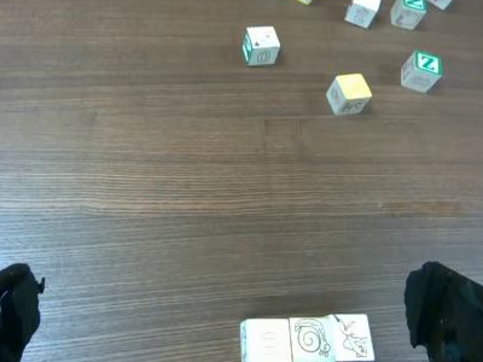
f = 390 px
Quick one: fingertip distance to the oval-marked cube at (422, 68)? [cm] ~40.8 cm
